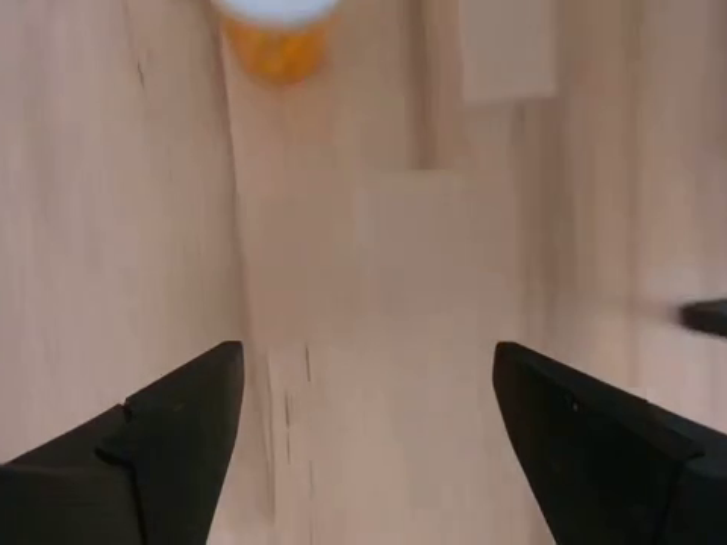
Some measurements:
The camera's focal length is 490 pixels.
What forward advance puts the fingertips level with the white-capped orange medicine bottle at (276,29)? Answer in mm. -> Around 58 mm to go.
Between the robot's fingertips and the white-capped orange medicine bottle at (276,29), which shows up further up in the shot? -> In the shot, the white-capped orange medicine bottle at (276,29) appears further up.
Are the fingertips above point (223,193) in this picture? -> No.
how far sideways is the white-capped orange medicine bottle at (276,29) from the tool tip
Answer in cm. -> Should be 2.6 cm to the left.
